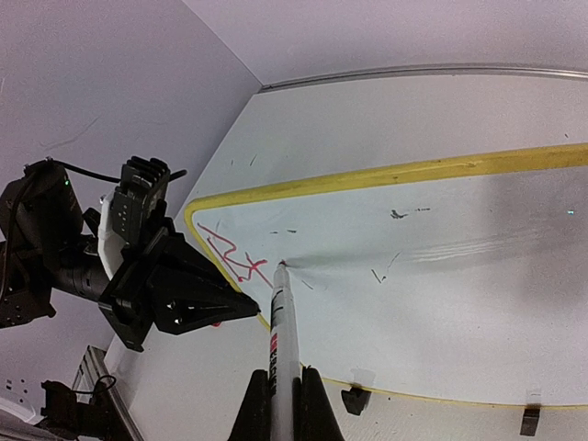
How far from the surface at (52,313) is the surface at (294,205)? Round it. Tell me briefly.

Going straight from the surface at (294,205) to the surface at (52,313) covers 26 cm.

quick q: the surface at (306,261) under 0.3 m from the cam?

Yes

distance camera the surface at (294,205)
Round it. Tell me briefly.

The range from the camera to the surface at (294,205) is 14 cm.

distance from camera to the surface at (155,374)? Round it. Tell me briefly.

Looking through the camera, the surface at (155,374) is about 45 cm away.

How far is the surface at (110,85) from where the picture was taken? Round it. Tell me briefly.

The camera sees the surface at (110,85) at a depth of 52 cm.

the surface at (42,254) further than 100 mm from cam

Yes

